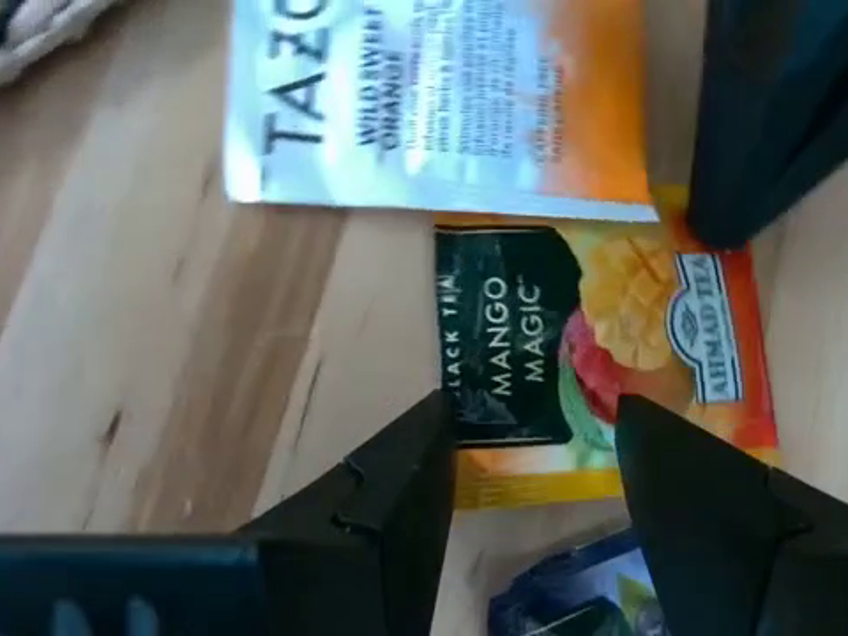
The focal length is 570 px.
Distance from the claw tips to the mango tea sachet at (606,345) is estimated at 2.0cm.
